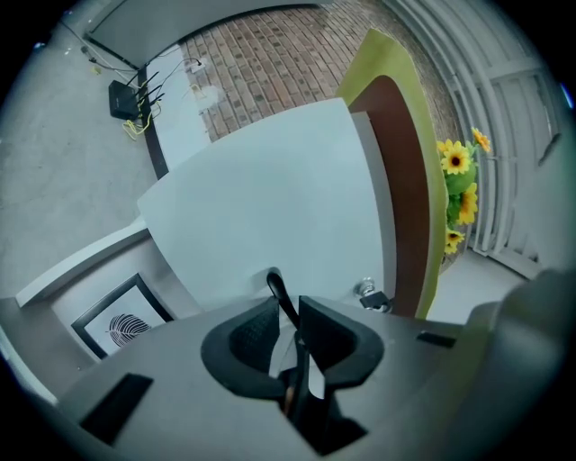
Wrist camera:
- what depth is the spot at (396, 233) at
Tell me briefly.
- About 17.7 cm from the camera.
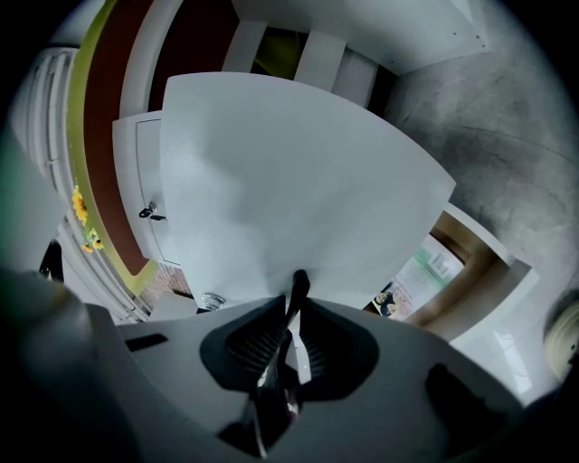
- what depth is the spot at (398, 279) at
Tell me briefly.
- About 24.4 cm from the camera.
